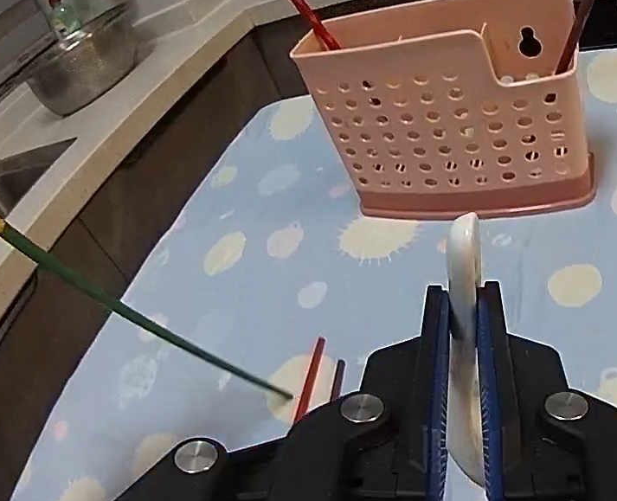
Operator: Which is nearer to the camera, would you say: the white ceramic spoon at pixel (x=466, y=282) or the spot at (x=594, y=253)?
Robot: white ceramic spoon at pixel (x=466, y=282)
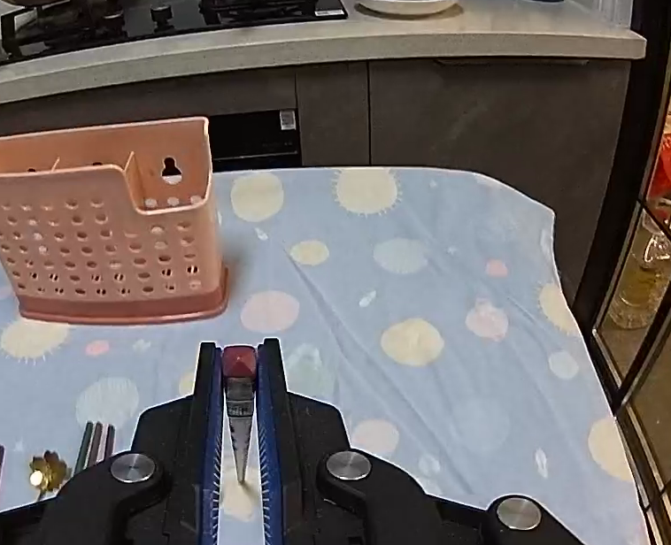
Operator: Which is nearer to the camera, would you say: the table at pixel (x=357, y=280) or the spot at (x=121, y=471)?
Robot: spot at (x=121, y=471)
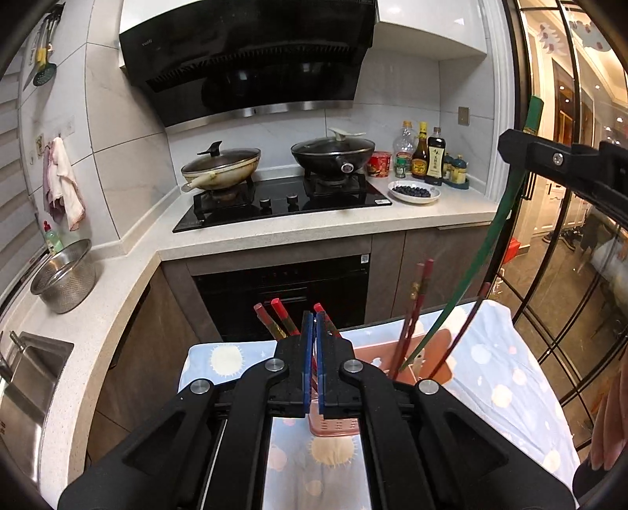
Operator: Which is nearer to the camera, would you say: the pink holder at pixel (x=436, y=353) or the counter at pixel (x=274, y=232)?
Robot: pink holder
